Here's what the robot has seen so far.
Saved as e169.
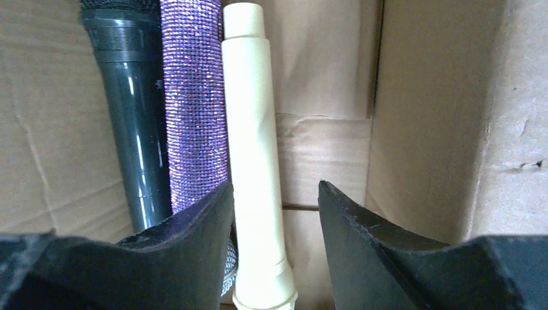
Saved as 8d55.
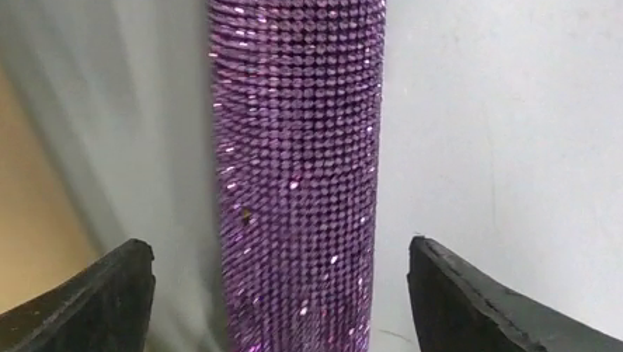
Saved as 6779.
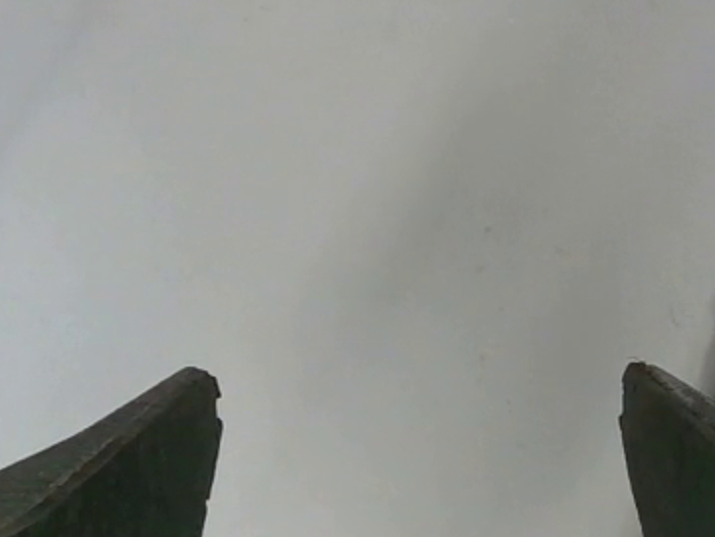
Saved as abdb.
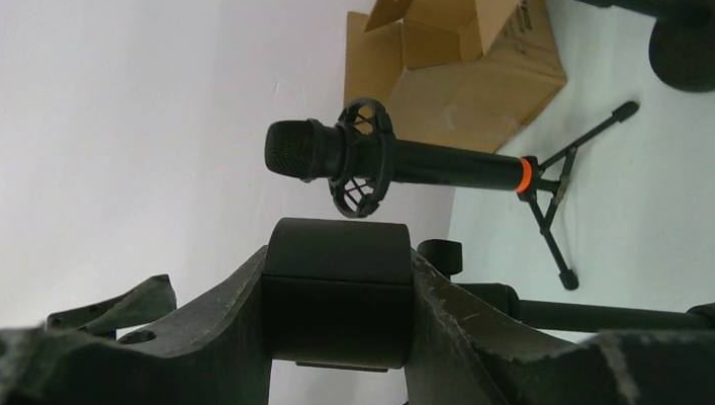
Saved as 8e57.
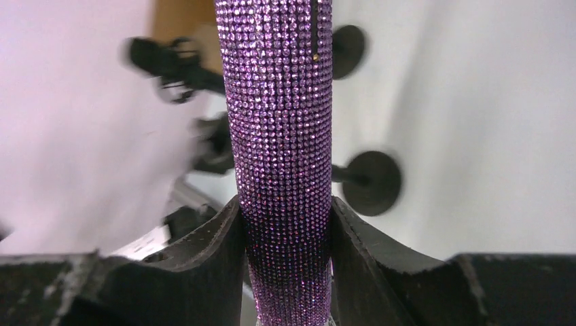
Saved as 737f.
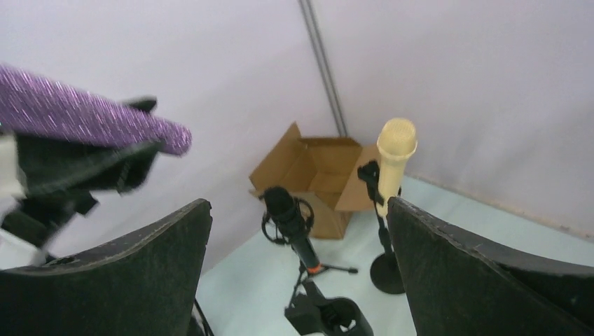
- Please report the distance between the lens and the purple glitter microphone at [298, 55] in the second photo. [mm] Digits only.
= 122
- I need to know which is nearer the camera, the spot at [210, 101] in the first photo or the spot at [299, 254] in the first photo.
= spot at [210, 101] in the first photo
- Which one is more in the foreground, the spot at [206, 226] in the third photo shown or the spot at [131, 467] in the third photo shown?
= spot at [131, 467] in the third photo shown
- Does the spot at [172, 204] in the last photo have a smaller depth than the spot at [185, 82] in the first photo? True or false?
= False
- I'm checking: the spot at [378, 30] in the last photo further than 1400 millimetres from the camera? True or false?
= False
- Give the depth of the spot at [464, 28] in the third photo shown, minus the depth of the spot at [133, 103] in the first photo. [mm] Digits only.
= 229
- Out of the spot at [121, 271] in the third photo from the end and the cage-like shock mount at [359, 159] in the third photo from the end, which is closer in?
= cage-like shock mount at [359, 159] in the third photo from the end
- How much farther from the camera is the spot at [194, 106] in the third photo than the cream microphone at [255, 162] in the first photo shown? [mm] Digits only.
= 271
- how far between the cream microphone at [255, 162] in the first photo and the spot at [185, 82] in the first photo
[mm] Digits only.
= 65
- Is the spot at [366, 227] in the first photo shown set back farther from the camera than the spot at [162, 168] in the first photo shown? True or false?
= False
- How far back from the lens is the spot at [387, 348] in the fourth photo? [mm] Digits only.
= 119
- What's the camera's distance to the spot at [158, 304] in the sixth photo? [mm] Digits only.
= 93
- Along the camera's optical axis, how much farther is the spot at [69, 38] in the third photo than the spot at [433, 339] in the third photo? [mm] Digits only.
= 106
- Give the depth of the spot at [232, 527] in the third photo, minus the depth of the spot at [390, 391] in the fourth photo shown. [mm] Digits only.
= -432
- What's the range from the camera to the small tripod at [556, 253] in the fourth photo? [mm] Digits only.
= 487
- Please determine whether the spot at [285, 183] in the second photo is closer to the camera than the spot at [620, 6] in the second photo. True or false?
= True
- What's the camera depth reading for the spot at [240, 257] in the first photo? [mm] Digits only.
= 193
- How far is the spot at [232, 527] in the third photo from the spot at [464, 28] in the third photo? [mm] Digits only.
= 258
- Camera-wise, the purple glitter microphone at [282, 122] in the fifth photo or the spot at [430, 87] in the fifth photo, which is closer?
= purple glitter microphone at [282, 122] in the fifth photo
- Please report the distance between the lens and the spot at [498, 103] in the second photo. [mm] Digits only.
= 178
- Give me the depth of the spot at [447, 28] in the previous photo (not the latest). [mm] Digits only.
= 447
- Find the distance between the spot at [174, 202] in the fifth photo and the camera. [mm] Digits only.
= 886
